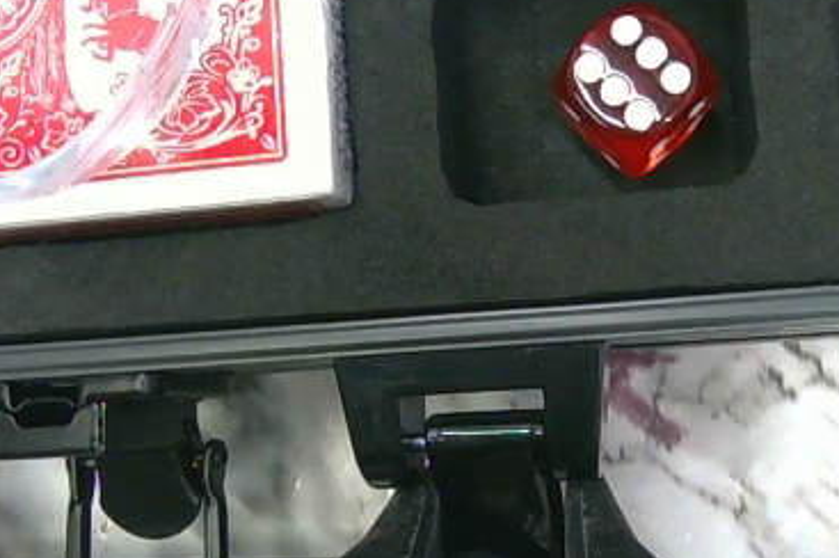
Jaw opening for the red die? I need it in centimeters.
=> 1.9
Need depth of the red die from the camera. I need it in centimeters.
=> 12.1
